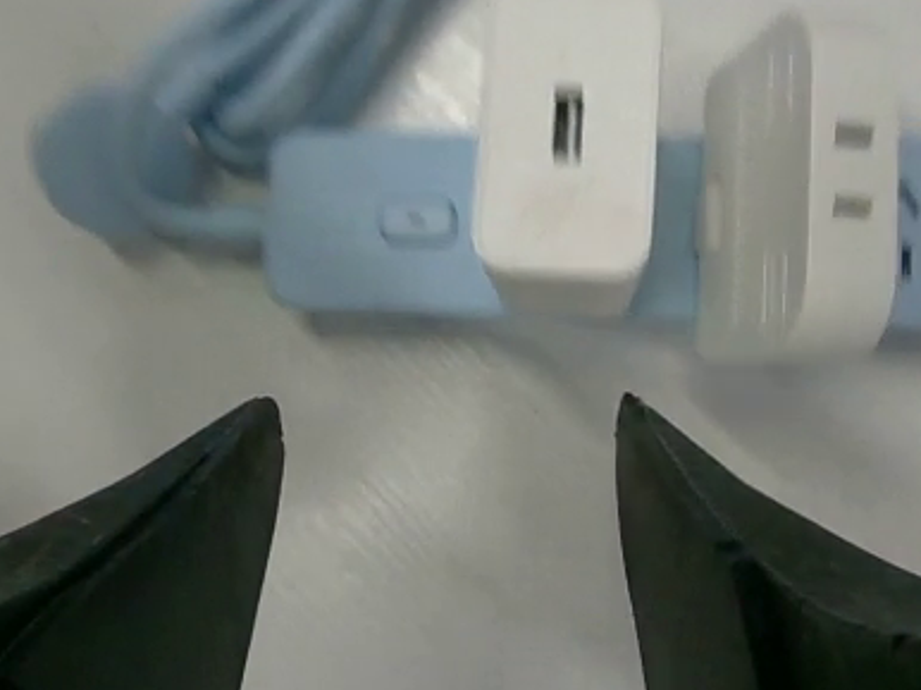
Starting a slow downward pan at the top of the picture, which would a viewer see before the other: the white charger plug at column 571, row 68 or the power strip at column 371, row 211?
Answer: the white charger plug
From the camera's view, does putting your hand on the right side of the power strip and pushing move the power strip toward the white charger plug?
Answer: no
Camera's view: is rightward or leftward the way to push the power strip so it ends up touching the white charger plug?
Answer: rightward
